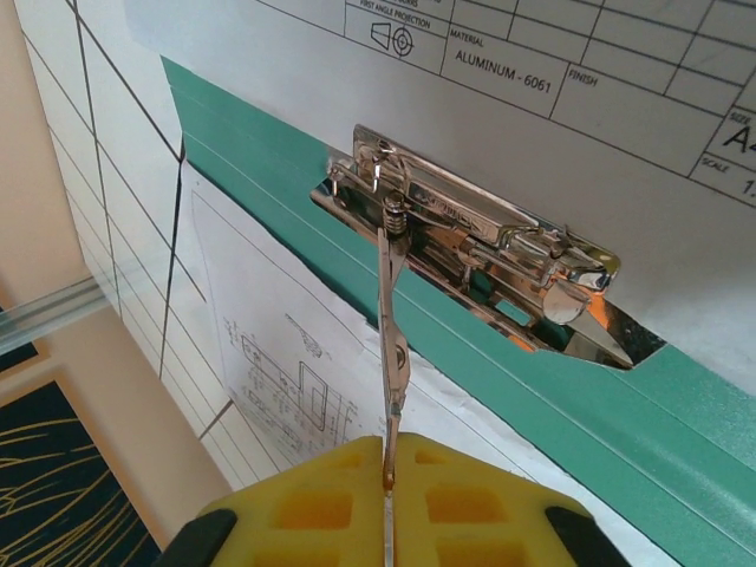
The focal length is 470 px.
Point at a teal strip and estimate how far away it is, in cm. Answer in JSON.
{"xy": [657, 436], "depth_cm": 10.1}
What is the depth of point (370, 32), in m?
0.11
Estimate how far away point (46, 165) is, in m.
0.46
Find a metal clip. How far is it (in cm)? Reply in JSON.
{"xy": [521, 271], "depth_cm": 10.8}
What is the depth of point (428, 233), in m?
0.12
